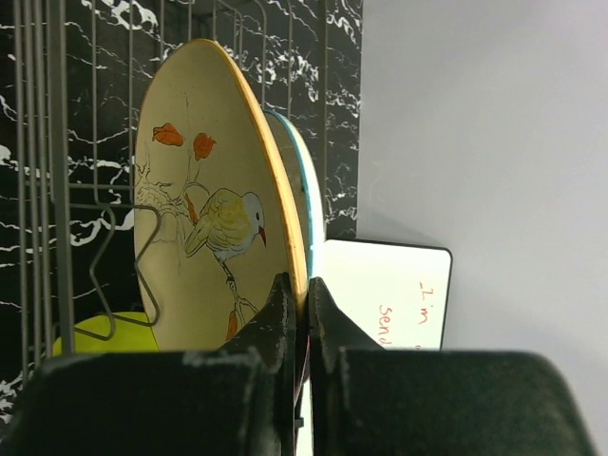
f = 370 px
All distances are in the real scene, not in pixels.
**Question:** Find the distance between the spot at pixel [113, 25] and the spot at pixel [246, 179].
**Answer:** 24.2 cm or so.

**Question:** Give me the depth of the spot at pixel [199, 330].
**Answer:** Looks like 20.0 cm.

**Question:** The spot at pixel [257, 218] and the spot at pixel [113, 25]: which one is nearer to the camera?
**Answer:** Should be the spot at pixel [257, 218].

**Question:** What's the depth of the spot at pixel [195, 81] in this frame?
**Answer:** About 17.1 cm.

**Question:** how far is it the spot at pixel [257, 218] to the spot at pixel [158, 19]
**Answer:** Around 28.4 cm.

